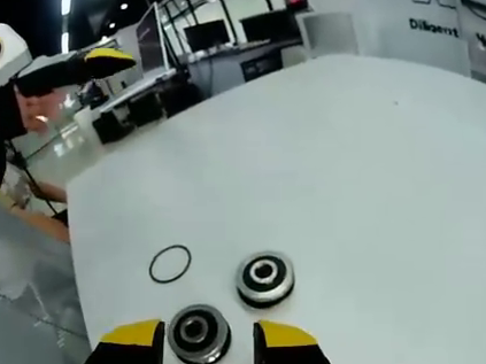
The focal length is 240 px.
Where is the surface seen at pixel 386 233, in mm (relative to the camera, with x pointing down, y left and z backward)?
(41, -127, -183)

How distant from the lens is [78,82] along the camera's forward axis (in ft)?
0.575

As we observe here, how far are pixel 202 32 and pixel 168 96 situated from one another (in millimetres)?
948

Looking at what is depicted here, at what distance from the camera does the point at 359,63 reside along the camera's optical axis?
74.5 cm

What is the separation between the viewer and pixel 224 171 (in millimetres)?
322

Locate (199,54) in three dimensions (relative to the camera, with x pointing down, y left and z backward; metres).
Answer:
(-1.419, 0.433, -2.393)

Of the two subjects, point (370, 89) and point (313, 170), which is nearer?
point (313, 170)

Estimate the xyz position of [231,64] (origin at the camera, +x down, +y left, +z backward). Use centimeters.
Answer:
(-104.0, 7.2, -197.7)

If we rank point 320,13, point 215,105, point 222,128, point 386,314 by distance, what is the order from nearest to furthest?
point 386,314
point 222,128
point 215,105
point 320,13

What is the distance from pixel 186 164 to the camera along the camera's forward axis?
14.41 inches

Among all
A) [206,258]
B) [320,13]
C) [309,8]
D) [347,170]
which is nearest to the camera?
[206,258]

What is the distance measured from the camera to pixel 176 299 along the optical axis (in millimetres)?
177

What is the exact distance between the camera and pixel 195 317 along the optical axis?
0.141 meters

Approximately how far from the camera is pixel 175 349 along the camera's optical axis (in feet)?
0.411

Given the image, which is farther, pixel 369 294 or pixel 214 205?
pixel 214 205

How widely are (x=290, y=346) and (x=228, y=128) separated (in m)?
0.410

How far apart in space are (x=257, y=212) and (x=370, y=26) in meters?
1.940

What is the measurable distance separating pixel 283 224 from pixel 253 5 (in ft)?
12.584

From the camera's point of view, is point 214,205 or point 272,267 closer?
point 272,267

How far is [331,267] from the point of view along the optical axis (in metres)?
0.173

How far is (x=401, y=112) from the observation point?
1.189 feet

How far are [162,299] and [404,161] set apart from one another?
1.010ft
